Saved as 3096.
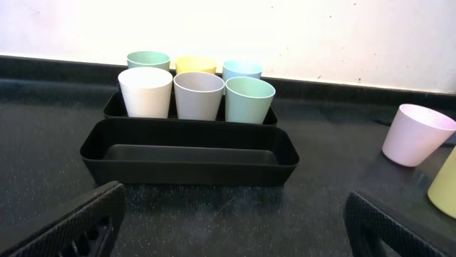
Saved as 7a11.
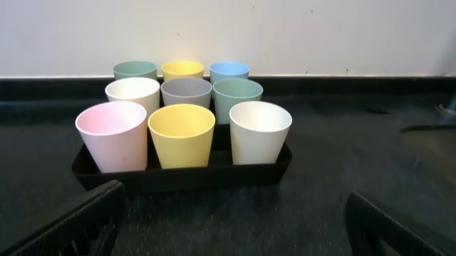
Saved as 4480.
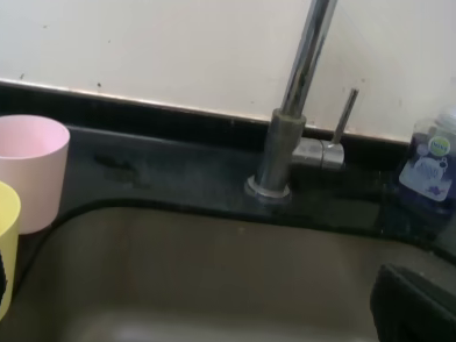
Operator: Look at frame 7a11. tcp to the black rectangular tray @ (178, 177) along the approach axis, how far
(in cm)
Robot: 14.0 cm
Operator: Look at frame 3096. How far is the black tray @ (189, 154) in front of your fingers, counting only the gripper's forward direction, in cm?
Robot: 20.7 cm
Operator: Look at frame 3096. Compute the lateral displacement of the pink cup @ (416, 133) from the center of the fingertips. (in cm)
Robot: Right: 27.2 cm
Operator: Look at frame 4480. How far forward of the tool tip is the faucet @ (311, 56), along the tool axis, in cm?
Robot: 29.6 cm
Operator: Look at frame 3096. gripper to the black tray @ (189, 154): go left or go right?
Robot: Left
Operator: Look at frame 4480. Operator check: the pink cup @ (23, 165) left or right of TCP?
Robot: Left
